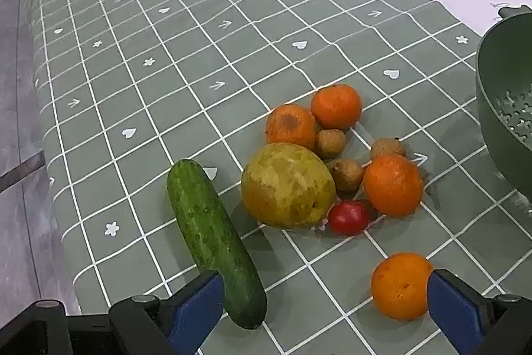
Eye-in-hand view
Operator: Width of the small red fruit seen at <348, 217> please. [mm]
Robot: That'd be about 31 millimetres.
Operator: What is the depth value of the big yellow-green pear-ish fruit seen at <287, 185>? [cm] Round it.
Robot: I'd estimate 29 centimetres.
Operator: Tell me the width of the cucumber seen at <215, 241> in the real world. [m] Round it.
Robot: It's about 0.04 metres across.
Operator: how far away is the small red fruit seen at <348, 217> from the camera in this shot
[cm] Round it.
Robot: The camera is 31 centimetres from the small red fruit seen at <348, 217>.
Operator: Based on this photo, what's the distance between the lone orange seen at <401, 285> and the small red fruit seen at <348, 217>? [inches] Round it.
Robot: About 3 inches.
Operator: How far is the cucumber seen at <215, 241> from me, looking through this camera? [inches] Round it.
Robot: About 12 inches from the camera.
